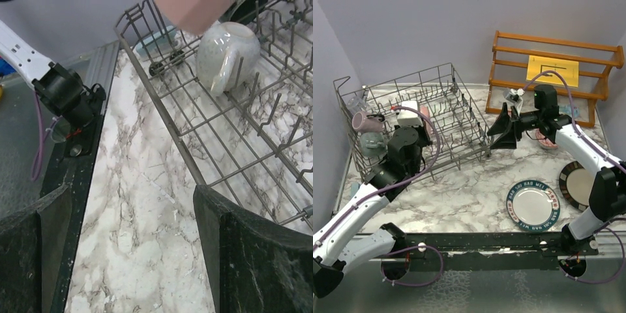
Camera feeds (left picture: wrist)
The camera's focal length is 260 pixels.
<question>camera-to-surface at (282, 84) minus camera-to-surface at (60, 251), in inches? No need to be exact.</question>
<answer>13 inches.</answer>
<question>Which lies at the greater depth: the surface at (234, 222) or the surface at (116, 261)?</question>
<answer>The surface at (116, 261).</answer>
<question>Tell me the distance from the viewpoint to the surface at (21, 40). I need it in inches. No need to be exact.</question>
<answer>18 inches.</answer>
